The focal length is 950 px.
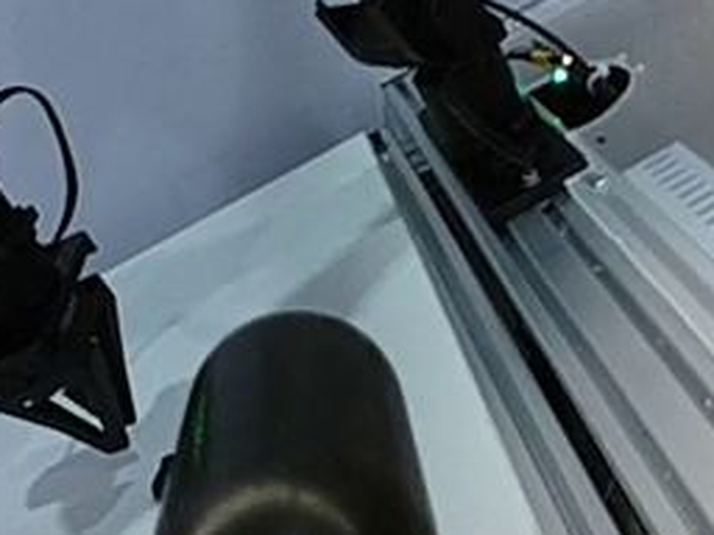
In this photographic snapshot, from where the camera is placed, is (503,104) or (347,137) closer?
(503,104)

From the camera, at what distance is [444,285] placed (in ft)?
1.754

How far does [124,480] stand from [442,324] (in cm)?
20.0

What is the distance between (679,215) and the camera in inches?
18.43

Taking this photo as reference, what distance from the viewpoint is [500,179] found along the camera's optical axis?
0.574 m

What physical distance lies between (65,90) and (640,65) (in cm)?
46.7

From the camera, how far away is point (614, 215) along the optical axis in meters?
0.499

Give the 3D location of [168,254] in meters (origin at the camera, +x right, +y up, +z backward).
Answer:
(-0.152, 0.009, -0.757)

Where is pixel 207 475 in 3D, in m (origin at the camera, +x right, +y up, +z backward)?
(-0.012, -0.017, -0.074)

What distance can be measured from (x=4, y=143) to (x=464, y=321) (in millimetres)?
483

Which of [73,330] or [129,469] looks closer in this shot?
[73,330]

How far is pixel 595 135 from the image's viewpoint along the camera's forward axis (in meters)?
0.581

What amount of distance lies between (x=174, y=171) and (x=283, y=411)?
0.754 meters

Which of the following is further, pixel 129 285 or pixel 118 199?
pixel 118 199

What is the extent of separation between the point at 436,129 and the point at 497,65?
0.231 ft

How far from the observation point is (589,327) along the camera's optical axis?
44.1cm

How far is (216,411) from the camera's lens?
0.084 metres

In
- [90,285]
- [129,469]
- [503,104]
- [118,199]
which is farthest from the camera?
[118,199]

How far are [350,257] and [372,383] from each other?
0.522 m

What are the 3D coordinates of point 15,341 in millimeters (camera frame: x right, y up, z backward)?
(-160, -37, -428)

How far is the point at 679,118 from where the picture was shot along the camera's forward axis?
1.787ft

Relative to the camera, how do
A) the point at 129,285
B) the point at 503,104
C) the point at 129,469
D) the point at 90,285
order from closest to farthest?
the point at 90,285 → the point at 129,469 → the point at 503,104 → the point at 129,285

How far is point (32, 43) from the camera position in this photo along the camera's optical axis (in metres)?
0.748
